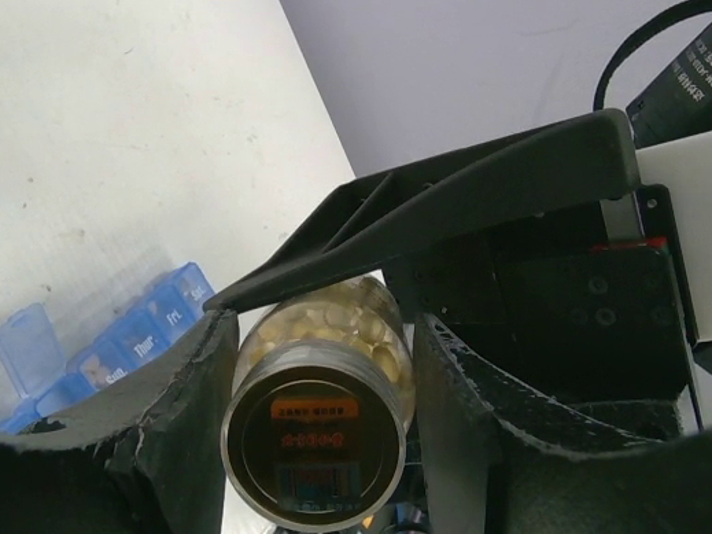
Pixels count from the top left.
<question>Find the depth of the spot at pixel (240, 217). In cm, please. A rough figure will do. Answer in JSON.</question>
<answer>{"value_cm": 44}</answer>
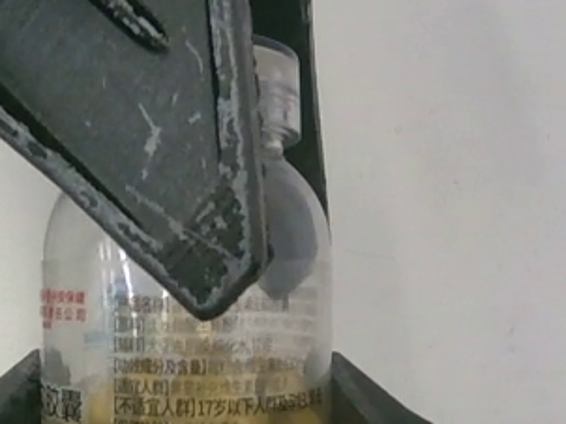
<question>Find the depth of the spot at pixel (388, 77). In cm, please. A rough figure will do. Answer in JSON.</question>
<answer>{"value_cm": 42}</answer>
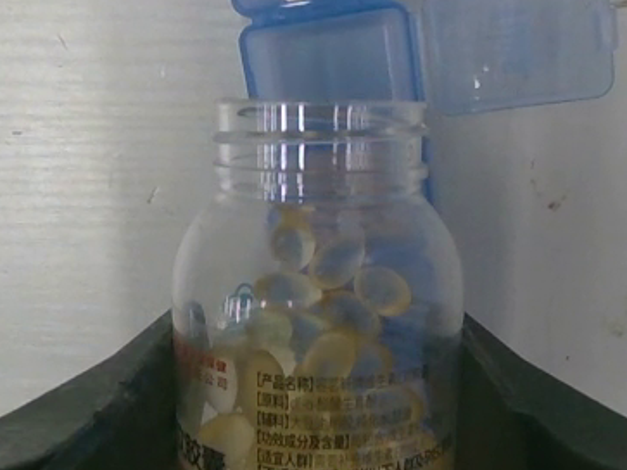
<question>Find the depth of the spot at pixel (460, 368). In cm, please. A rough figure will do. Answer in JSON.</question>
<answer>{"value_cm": 12}</answer>
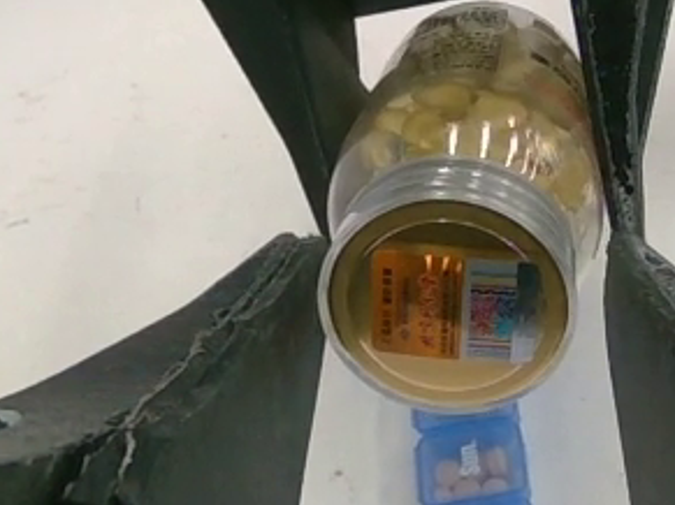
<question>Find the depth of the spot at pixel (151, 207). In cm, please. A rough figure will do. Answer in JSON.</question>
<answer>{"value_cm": 49}</answer>
